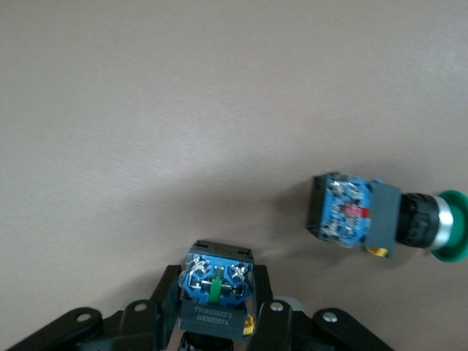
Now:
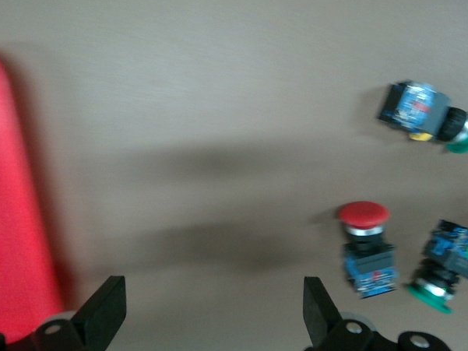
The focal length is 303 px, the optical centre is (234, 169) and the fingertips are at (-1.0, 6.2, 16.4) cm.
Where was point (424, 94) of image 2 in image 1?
[353, 191]
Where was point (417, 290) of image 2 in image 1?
out of view
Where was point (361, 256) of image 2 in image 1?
out of view
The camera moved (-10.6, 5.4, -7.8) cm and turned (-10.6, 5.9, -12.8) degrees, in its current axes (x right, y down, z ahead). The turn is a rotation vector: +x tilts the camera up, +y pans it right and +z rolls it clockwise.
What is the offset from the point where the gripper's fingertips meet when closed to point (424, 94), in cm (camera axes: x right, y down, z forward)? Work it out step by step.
Same point in image 1: (353, 191)
Lens distortion: small
Without the rotation = (353, 191) rotated by (10.6, -5.9, 12.8) degrees = (317, 157)
Shift in x = 317 - 424 = -107 px
Pixels from centre = 317 - 234 = 83 px
Depth = (focal length · move right - pixels from centre · move ahead) / shift = (303 · (-10.6) - 83 · (-7.8)) / (-107) = (-3211.8 - (-647.4)) / (-107) = -2564.4 / (-107) = 24.0 cm
Right of the camera = (x - centre x) · depth / focal length = (424 - 234) · 24.0 / 303 = 15.0 cm
Down from the camera = (y - centre y) · depth / focal length = (94 - 169) · 24.0 / 303 = -5.9 cm
Offset = (right, down, depth) - fingertips = (15.0, -5.9, 24.0) - (-1.0, 6.2, 16.4) = (16.0, -12.1, 7.6) cm
Between the fingers? no
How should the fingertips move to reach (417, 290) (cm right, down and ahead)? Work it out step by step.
Same point in image 1: out of view, so can't triangulate
Estimated depth ≈ 27.8 cm
Right of the camera ≈ 17.0 cm
Down from the camera ≈ 11.3 cm
Offset = (right, down, depth) - fingertips = (17.0, 11.3, 27.8) - (-1.0, 6.2, 16.4) = (18.0, 5.1, 11.4) cm
Between the fingers? no
